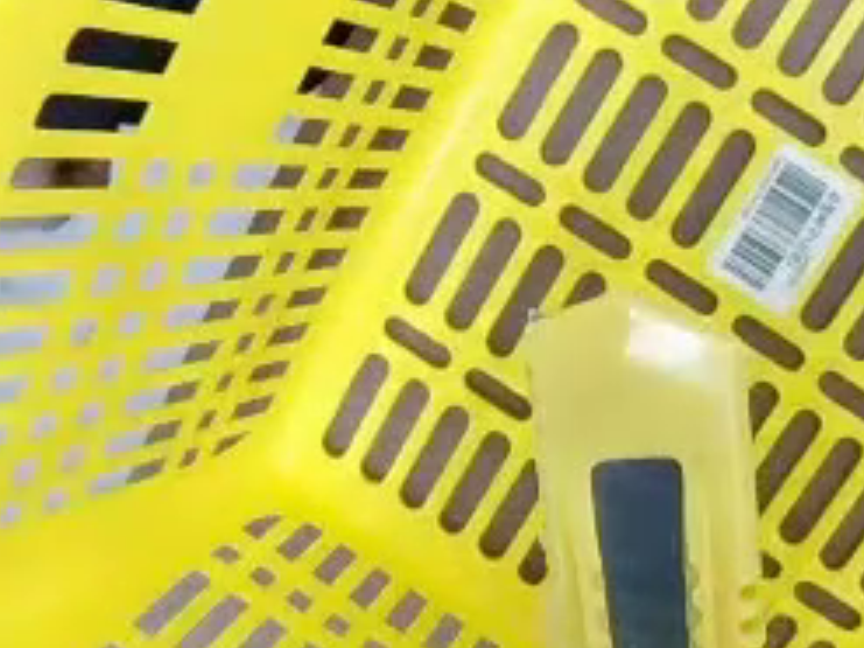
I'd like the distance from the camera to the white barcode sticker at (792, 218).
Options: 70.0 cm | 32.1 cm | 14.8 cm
32.1 cm
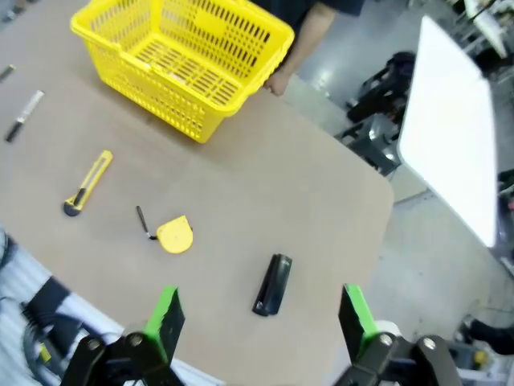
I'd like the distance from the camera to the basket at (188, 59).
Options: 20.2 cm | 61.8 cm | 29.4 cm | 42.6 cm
61.8 cm
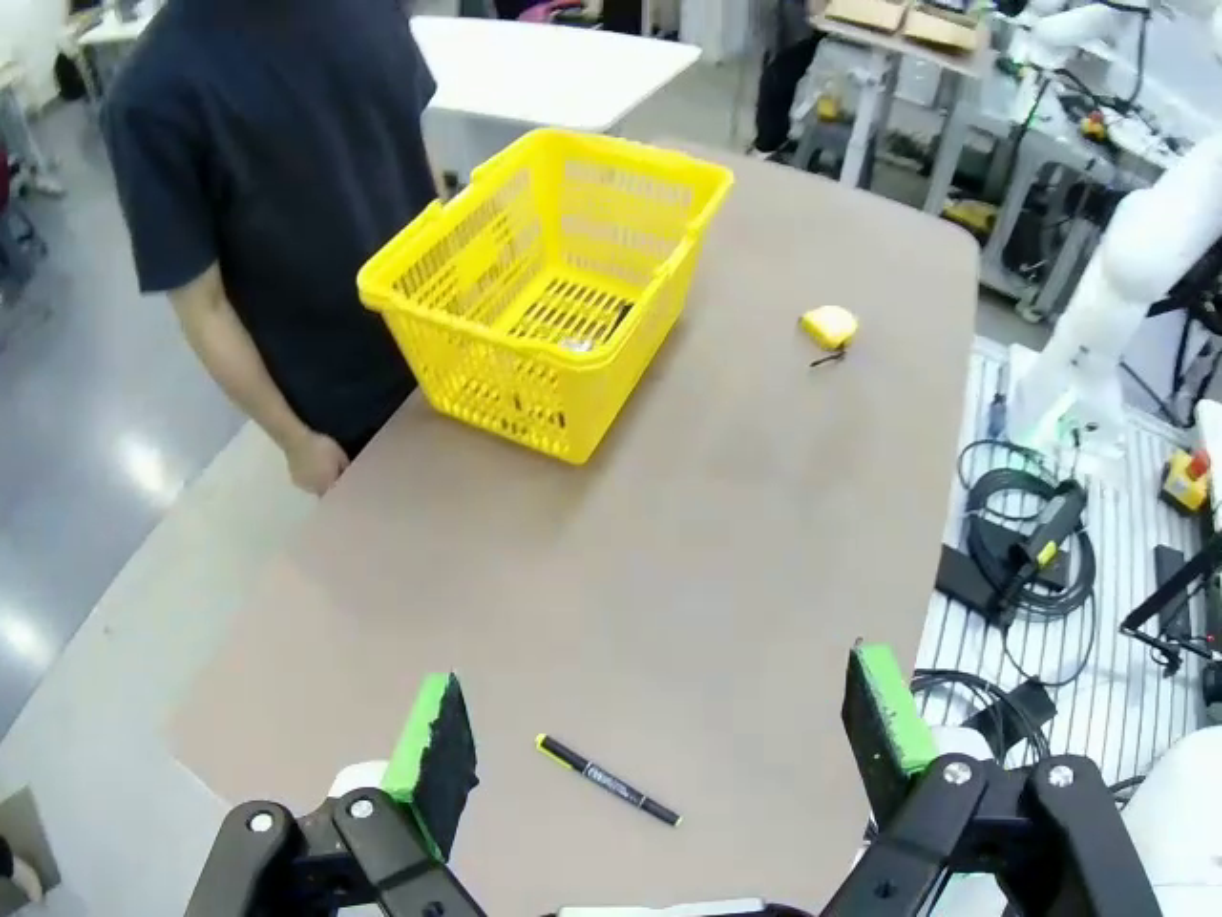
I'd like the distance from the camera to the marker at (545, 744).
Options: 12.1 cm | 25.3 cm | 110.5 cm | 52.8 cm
52.8 cm
